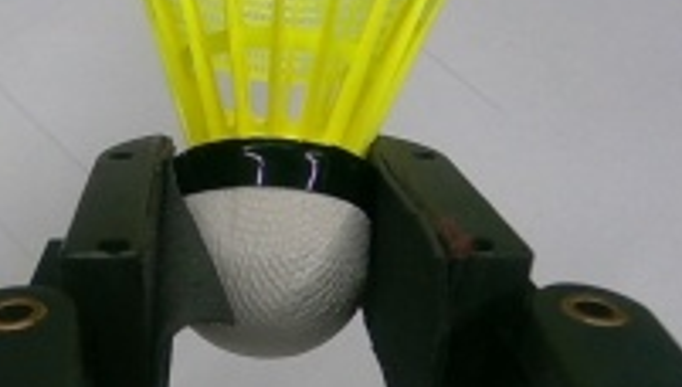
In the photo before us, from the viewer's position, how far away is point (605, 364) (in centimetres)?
7.2

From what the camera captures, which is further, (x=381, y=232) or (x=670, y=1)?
(x=670, y=1)

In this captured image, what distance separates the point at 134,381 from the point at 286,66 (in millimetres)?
48

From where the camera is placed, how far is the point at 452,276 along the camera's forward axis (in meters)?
0.08

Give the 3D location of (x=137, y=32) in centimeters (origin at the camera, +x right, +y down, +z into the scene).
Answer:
(-7.2, -5.6, 25.5)

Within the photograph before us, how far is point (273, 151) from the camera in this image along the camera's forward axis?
0.10 meters

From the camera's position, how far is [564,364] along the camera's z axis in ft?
0.23

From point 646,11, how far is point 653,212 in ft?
0.29

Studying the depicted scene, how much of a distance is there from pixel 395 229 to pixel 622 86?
0.21m

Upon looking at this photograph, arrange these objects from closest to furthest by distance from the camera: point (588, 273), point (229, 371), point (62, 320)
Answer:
1. point (62, 320)
2. point (229, 371)
3. point (588, 273)

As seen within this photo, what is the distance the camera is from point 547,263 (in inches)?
9.67

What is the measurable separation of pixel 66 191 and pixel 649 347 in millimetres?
187

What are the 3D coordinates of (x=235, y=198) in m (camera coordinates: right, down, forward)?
(-0.014, 0.001, 0.099)

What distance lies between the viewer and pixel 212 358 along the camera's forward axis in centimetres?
20.7

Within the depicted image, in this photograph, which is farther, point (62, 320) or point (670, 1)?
point (670, 1)

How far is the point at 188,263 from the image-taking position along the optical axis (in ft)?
0.32

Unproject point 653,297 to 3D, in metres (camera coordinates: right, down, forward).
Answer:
(0.097, 0.033, 0.248)

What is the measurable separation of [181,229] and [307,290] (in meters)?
0.02

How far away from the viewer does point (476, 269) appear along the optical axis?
8.1 centimetres

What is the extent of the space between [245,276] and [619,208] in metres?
0.19

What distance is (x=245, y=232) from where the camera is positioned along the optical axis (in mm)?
98

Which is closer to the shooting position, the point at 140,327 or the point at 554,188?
the point at 140,327

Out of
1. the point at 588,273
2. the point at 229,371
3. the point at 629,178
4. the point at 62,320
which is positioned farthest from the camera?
the point at 629,178
